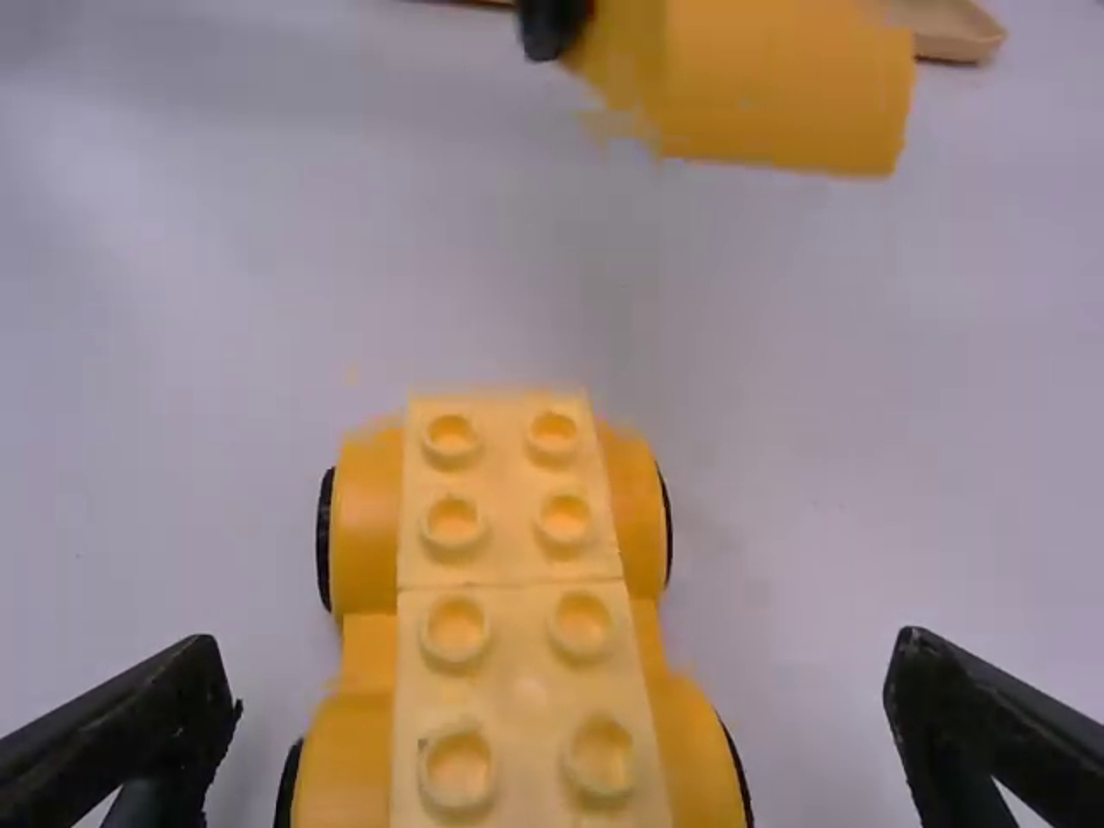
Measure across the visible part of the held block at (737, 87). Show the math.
Actual span ≈ 3.7 cm
Edges: (594, 87), (909, 87)
Span in the image = 909 - 594 = 315 px
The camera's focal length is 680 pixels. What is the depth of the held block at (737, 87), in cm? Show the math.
Depth = focal length · actual span / span in the image = 680 · 3.7 / 315 = 8.0 cm
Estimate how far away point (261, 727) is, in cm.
11.5
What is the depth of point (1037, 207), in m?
0.277
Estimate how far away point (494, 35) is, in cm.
34.2
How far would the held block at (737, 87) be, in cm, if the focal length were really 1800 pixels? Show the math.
Depth = focal length · actual span / span in the image = 1800 · 3.7 / 315 = 21.1 cm
